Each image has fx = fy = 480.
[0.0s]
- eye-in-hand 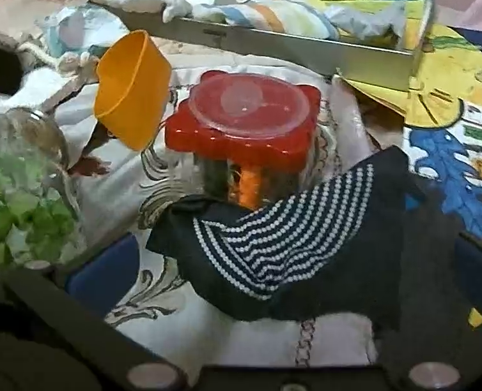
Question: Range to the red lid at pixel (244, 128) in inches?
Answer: 9.8

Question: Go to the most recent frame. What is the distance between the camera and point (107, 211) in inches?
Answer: 10.9

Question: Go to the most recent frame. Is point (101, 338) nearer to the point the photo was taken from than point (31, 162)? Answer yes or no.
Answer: yes

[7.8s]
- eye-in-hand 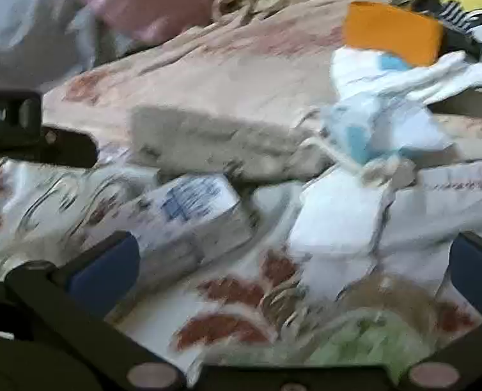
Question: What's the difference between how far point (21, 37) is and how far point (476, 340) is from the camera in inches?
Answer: 24.5

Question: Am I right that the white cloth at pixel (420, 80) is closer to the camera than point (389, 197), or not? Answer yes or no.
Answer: no

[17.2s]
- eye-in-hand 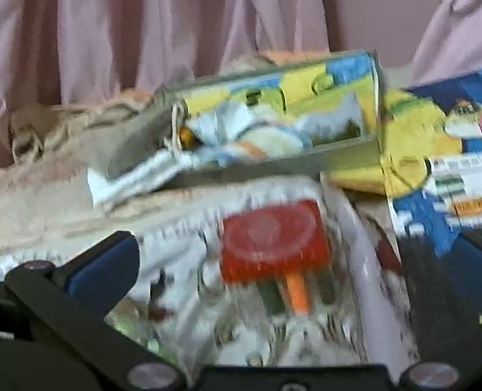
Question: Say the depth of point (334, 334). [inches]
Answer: 13.1

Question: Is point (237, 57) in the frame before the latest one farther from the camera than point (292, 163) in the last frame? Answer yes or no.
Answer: yes

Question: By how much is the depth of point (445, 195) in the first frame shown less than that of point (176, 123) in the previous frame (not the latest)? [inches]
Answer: 5.4

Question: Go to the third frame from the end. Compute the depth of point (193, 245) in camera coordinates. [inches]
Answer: 9.7

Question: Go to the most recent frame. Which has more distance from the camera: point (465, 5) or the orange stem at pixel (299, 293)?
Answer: point (465, 5)

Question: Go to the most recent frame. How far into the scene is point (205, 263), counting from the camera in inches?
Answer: 17.8

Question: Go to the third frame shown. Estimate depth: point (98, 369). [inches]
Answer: 2.6

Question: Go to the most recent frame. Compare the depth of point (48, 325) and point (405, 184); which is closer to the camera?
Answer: point (48, 325)

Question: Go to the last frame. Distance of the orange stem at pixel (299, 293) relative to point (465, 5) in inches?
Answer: 18.8

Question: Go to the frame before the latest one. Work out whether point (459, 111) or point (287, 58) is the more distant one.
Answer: point (287, 58)

